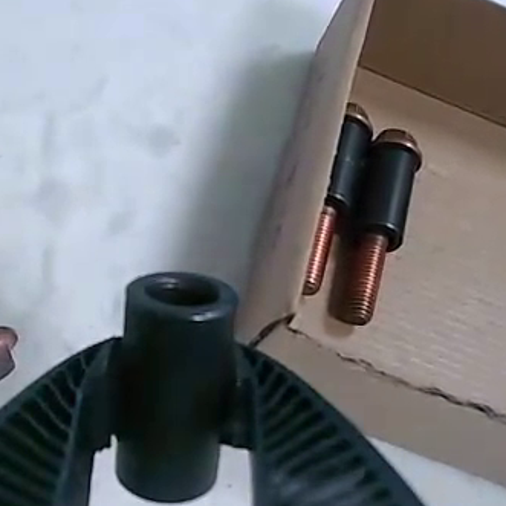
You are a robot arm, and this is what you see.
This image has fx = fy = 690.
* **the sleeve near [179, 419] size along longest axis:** 0.041 m
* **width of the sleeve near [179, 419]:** 0.020 m
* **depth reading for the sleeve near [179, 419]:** 0.119 m
